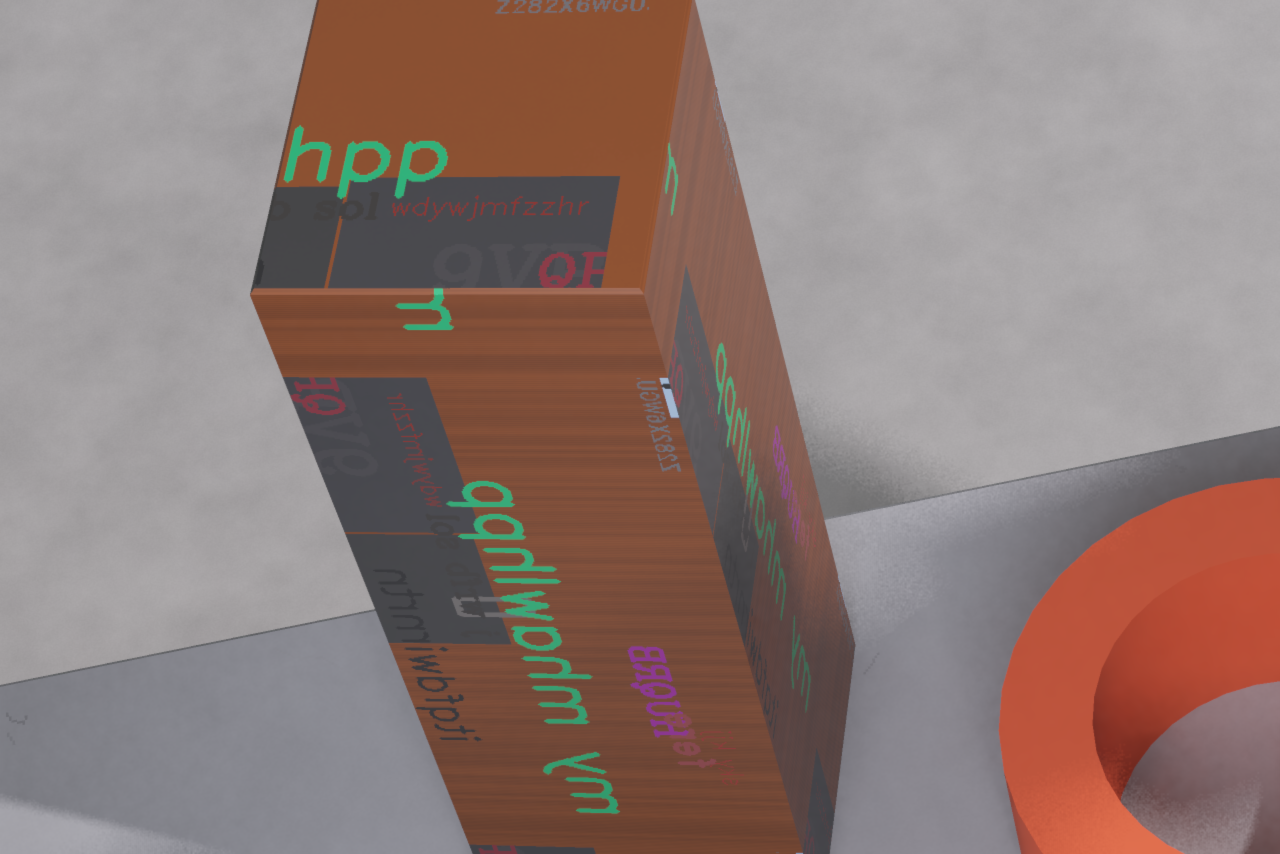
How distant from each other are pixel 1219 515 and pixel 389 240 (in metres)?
0.221

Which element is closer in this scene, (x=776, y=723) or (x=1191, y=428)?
(x=776, y=723)

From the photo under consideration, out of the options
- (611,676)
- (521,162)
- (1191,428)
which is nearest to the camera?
(521,162)

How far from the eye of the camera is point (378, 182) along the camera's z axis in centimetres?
79.5

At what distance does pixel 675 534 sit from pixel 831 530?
174mm

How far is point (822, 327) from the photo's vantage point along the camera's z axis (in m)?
2.027

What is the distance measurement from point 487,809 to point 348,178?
17.6 centimetres

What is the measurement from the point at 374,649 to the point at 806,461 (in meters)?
0.131

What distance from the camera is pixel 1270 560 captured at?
0.920 m

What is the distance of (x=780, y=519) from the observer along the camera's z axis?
2.931ft

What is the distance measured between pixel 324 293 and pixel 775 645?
15.0 centimetres

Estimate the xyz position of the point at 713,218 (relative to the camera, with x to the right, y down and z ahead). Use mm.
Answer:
(14, -38, 828)

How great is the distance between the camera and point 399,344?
79.2cm

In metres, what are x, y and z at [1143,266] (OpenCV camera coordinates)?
(0.226, -0.072, 2.016)

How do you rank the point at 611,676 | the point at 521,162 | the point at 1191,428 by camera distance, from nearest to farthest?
the point at 521,162 < the point at 611,676 < the point at 1191,428

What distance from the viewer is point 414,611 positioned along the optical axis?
86.3 cm

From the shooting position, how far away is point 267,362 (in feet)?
6.797

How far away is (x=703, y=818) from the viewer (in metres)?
0.913

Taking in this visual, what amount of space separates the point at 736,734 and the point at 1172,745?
0.115 m

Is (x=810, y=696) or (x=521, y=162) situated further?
(x=810, y=696)

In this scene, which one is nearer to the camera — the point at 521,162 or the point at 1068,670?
the point at 521,162

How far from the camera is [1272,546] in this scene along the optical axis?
3.014 ft

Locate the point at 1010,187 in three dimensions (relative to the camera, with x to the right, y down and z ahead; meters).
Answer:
(0.170, -0.110, 2.056)
